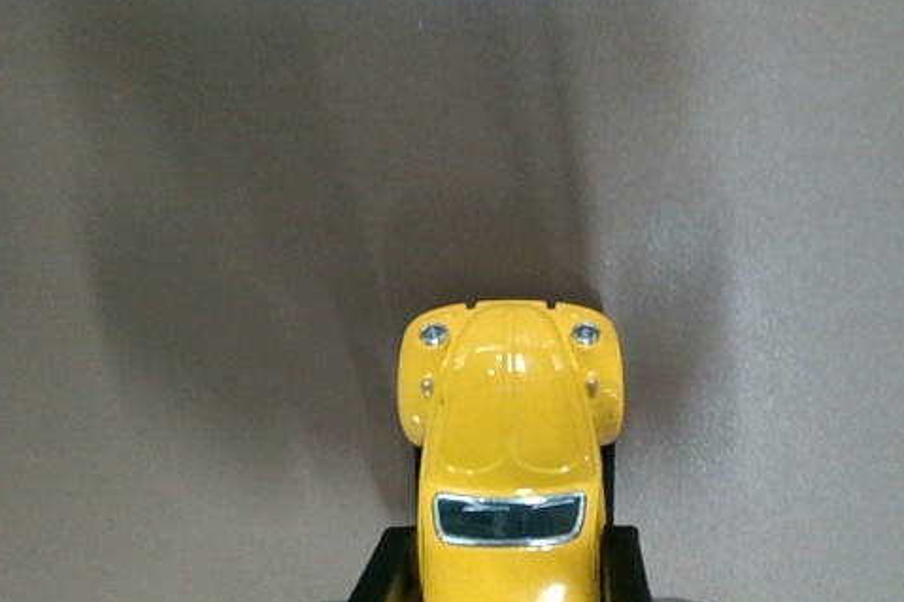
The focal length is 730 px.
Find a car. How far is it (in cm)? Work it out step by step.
Position in the image: (512, 529)
Edge pixels: (418, 521), (606, 521)
Size in the image = 606 - 418 = 188 px
Actual size ≈ 3.5 cm
Distance from the camera = focal length · actual size / size in the image = 730 · 3.5 / 188 = 13.6 cm
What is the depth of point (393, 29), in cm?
14.6
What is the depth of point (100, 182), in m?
0.15
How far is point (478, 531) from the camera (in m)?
0.13
